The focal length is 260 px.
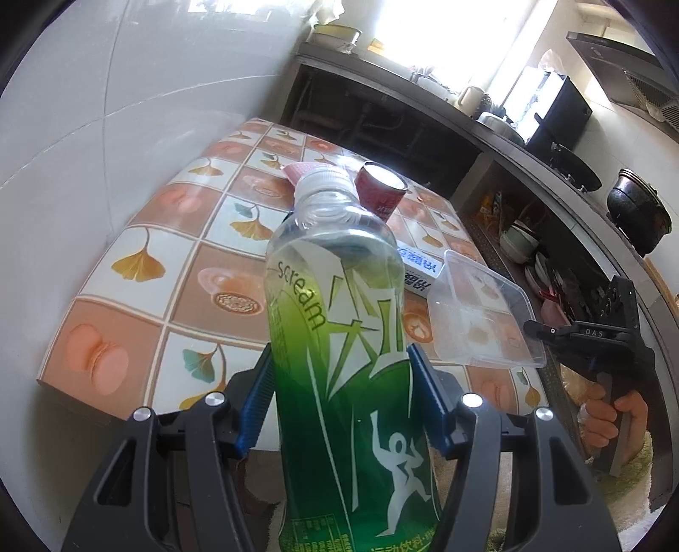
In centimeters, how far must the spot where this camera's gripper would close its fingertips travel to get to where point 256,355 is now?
8.4

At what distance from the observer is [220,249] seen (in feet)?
0.775

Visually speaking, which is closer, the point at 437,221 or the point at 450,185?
the point at 437,221

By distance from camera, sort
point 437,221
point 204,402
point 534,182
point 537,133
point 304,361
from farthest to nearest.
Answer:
point 537,133, point 534,182, point 437,221, point 304,361, point 204,402

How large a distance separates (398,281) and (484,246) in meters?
1.079

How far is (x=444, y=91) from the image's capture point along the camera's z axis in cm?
125.1

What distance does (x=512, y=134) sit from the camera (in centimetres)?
86.9

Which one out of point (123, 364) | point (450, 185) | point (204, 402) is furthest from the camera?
point (450, 185)

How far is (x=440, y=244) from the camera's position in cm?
44.9

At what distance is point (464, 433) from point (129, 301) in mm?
226

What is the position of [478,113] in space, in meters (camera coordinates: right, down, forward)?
(0.895, -1.108, 1.234)

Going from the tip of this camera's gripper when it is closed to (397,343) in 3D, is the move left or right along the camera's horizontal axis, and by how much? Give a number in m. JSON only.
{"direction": "right", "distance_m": 0.022}

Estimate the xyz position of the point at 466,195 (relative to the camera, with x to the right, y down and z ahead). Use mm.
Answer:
(613, -438, 1110)

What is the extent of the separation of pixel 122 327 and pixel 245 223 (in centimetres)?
17.7

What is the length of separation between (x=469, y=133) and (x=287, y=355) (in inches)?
55.85

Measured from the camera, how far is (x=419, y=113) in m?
1.067

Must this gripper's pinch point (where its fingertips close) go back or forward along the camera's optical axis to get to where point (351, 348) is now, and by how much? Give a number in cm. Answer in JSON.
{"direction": "back", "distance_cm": 3.9}

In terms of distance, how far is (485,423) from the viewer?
0.203ft

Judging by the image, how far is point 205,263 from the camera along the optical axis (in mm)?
217

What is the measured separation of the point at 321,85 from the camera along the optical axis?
1.214 metres

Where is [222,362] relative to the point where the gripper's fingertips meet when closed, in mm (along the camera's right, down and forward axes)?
(-84, 20, 37)

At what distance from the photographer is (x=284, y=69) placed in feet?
2.458

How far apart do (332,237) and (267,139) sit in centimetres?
50.9

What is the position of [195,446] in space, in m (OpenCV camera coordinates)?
(-0.040, 0.044, 0.053)

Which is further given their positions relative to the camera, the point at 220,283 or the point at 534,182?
the point at 534,182

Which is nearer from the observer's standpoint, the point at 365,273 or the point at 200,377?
the point at 365,273

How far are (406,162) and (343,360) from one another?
63.90 inches
